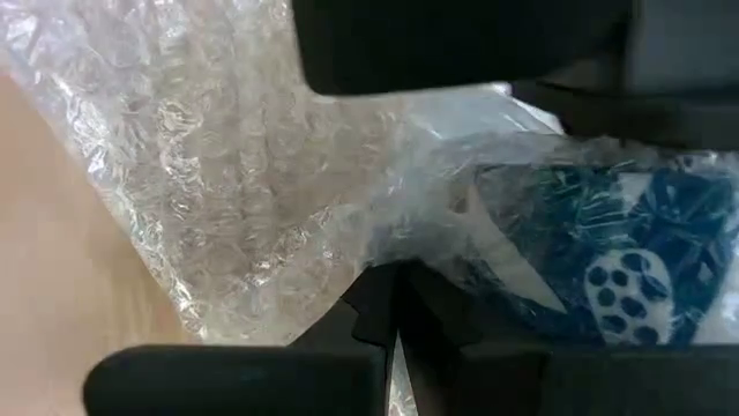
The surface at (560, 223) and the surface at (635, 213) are 1.2 cm apart.
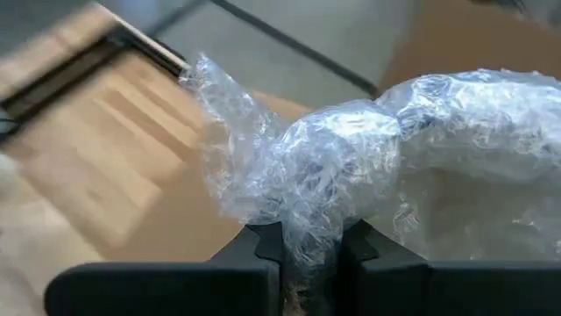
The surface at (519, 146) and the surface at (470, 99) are 2.4 cm apart.
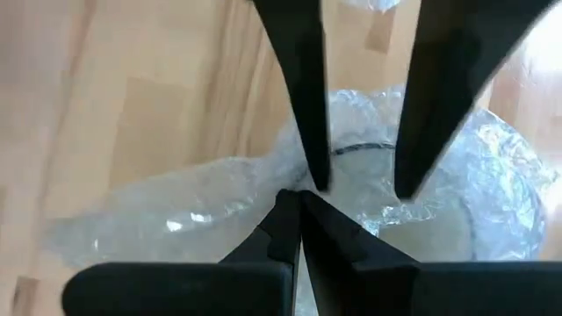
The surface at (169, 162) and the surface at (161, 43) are 7.0 cm apart.
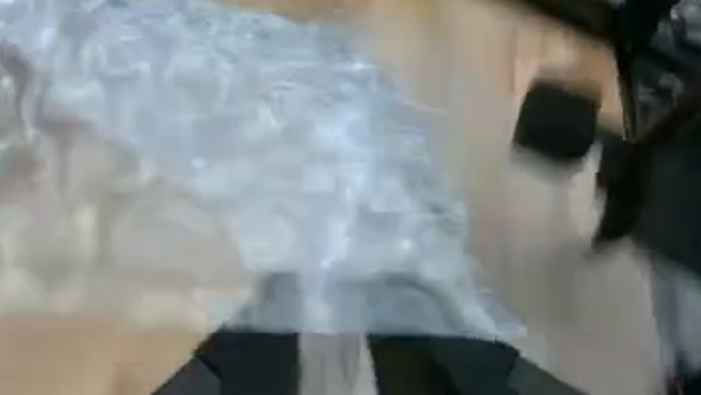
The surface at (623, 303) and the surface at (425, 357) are 37.9 cm apart.
